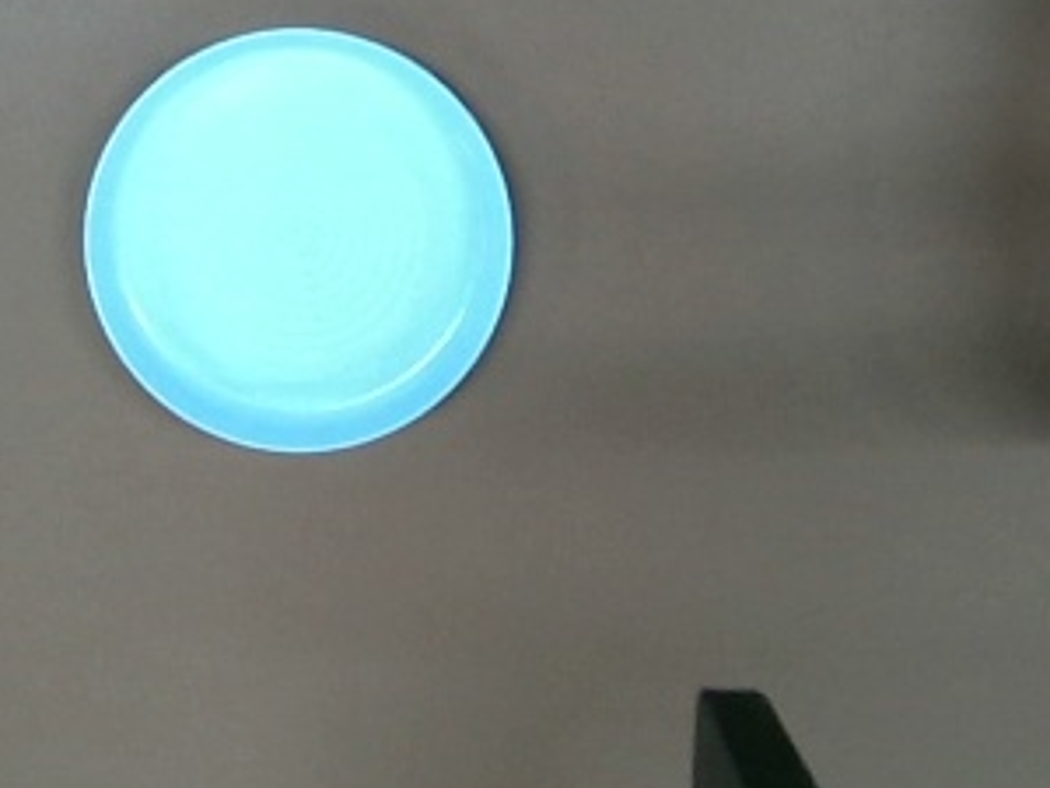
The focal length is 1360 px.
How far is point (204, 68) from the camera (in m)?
0.583
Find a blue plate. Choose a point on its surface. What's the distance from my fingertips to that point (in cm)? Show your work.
Where the fingertips would meet: pixel (293, 766), depth ≈ 16.4 cm
Blue plate: pixel (299, 239), depth ≈ 60.4 cm
Forward = object depth - fingertip depth = 60.4 - 16.4 = 44.0 cm
Right of the fingertips ≈ -2.5 cm
Down from the fingertips ≈ -6.8 cm
Distance = √(forward² + right² + down²) = √(44.0² + (-2.5)² + (-6.8)²) = 44.6 cm
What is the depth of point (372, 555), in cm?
63.1
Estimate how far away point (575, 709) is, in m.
0.643
